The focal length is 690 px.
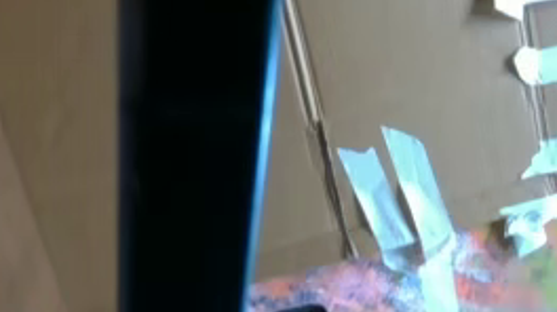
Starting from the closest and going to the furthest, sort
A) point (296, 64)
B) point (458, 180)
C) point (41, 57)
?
1. point (41, 57)
2. point (296, 64)
3. point (458, 180)

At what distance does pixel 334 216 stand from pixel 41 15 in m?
0.517

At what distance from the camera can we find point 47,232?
0.989 metres

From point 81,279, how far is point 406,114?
53.7cm

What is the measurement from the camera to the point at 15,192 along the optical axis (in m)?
0.903

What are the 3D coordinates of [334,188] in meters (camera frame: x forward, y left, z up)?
(1.048, -0.077, -0.049)

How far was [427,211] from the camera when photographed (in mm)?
1079

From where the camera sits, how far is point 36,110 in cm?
94.9

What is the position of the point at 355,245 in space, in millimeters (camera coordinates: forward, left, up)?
(1074, -111, -136)

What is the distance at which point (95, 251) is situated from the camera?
1.007 m

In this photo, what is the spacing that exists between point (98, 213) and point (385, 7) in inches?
19.71

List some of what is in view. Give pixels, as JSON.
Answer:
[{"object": "phone", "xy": [199, 127]}]

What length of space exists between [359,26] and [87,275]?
21.14 inches

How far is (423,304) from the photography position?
43.84 inches

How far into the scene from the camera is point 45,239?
98.2 centimetres

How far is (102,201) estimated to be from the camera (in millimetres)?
993

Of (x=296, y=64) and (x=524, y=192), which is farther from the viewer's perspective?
(x=524, y=192)

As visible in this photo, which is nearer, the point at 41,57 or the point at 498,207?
the point at 41,57
